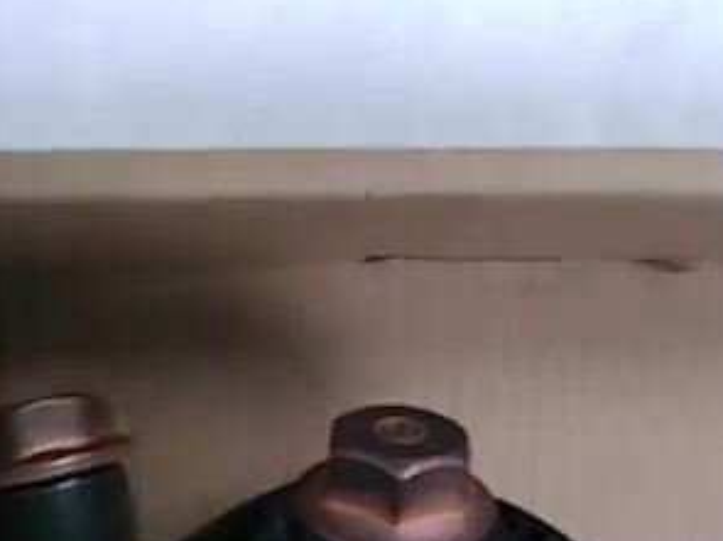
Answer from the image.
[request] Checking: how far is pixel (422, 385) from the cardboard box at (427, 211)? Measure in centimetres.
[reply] 4.2cm
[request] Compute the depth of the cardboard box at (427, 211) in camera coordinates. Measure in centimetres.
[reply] 12.1cm
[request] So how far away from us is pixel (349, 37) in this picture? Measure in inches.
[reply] 6.5in
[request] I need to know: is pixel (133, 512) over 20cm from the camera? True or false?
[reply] false
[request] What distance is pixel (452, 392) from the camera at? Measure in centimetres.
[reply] 15.7cm
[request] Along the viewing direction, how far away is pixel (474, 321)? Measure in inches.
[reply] 6.2in
